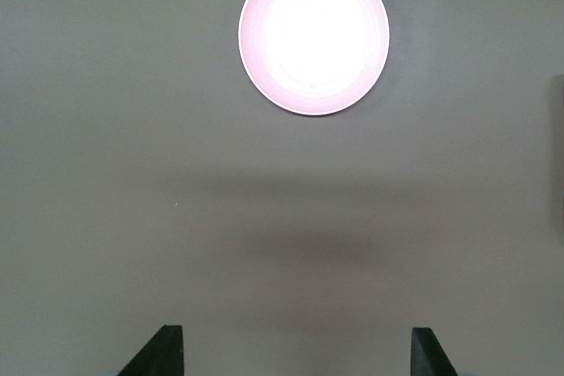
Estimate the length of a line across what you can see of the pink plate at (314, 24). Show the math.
True span: about 19.6 cm
Opposite edges: (239, 35), (388, 35)
Span in the image = 388 - 239 = 149 px
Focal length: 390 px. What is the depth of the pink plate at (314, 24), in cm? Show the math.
Distance from the camera = focal length * true span / span in the image = 390 * 19.6 / 149 = 51.3 cm
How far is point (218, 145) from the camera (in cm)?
55.7
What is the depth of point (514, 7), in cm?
51.5
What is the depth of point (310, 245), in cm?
58.6
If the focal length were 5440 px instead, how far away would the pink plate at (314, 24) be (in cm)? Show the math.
Distance from the camera = focal length * true span / span in the image = 5440 * 19.6 / 149 = 715.6 cm
